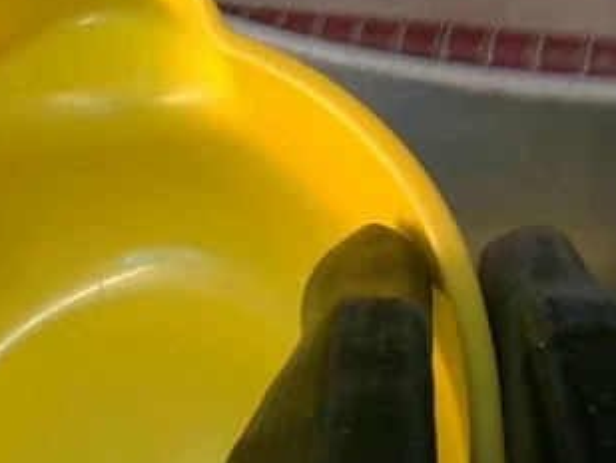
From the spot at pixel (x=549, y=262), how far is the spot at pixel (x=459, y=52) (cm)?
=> 24.9
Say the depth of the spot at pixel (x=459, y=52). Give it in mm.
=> 317
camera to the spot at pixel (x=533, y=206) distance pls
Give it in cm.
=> 33.3
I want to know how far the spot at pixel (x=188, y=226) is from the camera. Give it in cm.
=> 14.8
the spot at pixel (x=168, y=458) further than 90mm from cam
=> Yes.
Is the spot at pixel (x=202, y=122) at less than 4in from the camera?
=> No.
